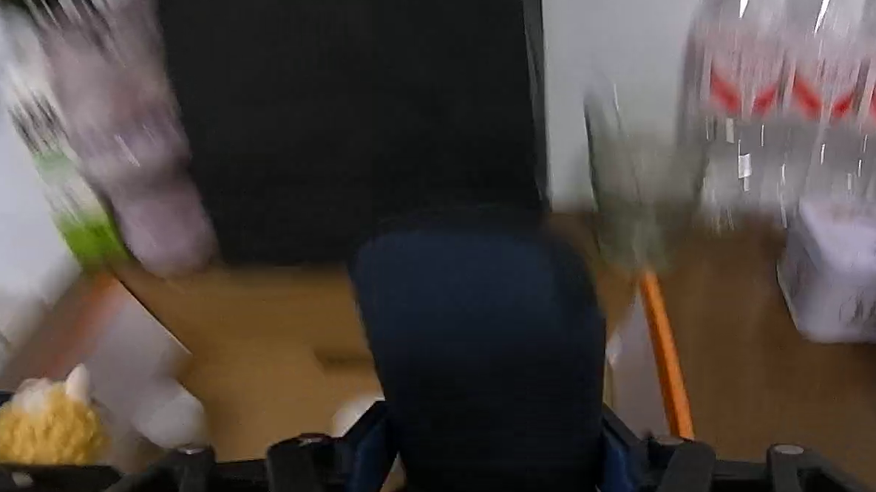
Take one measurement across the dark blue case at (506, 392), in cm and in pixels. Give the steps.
Real span ~ 4.4 cm
Edges: (393, 420), (603, 369)
Span in pixels = sqrt((603 - 393)**2 + (420 - 369)**2) = 216 px
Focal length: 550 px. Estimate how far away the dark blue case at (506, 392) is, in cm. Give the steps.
Distance = focal length * real span / span in pixels = 550 * 4.4 / 216 = 11.2 cm
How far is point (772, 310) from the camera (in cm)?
34.3
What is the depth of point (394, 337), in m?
0.105
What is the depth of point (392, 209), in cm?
36.3
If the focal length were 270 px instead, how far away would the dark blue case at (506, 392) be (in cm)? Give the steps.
Distance = focal length * real span / span in pixels = 270 * 4.4 / 216 = 5.5 cm
